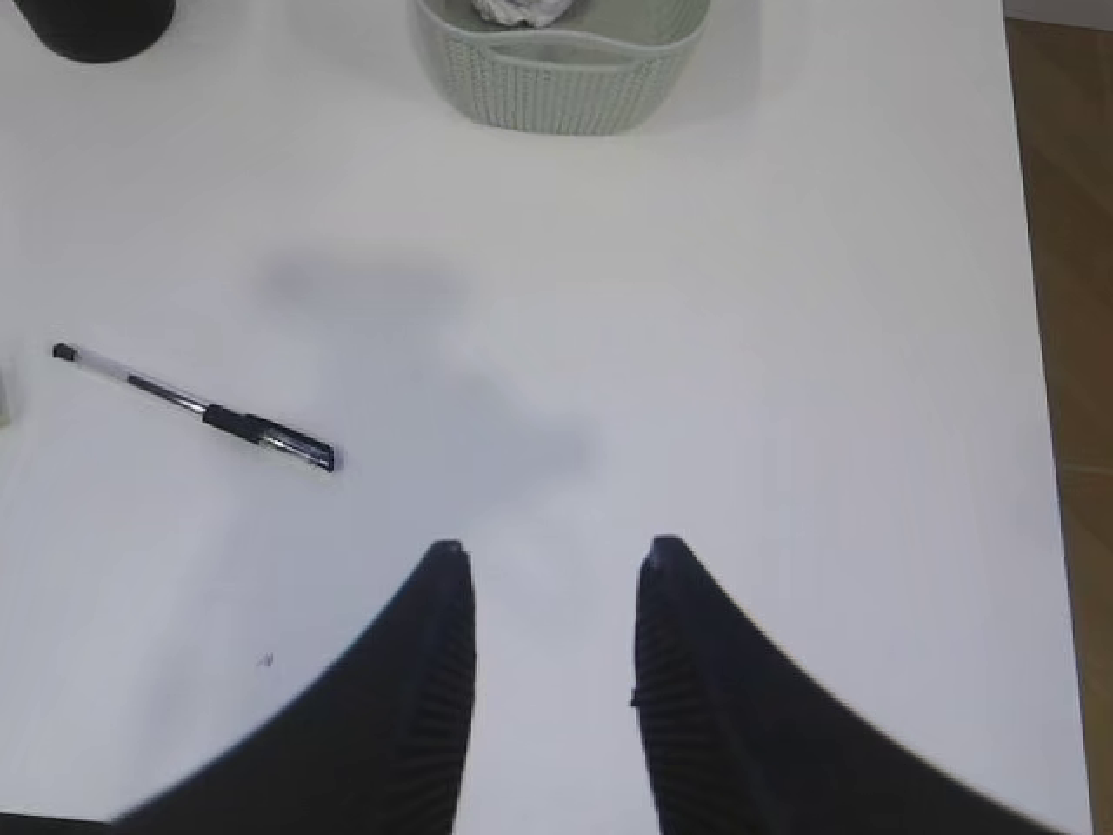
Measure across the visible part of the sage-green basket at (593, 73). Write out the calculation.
True span ~ 13.0 cm
Edges: (432, 67), (682, 67)
Apparent span = 682 - 432 = 250 px
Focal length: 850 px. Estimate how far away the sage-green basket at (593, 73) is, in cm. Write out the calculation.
Distance = focal length * true span / apparent span = 850 * 13.0 / 250 = 44.2 cm
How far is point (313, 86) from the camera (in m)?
0.491
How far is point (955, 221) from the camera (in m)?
0.496
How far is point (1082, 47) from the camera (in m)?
1.428
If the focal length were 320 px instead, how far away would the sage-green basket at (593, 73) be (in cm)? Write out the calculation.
Distance = focal length * true span / apparent span = 320 * 13.0 / 250 = 16.6 cm
